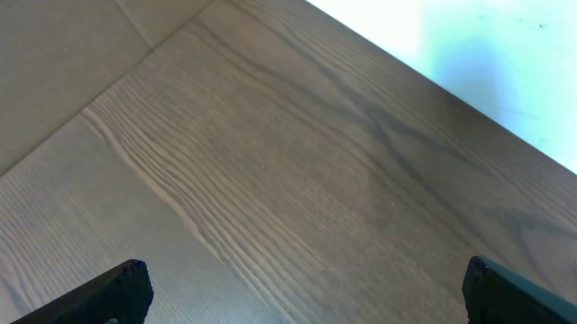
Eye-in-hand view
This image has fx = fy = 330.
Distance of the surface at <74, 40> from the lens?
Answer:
0.415 meters
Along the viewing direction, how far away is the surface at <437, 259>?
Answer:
0.367 meters
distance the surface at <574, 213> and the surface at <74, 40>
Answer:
0.636 meters
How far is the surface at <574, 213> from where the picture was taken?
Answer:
0.370 meters
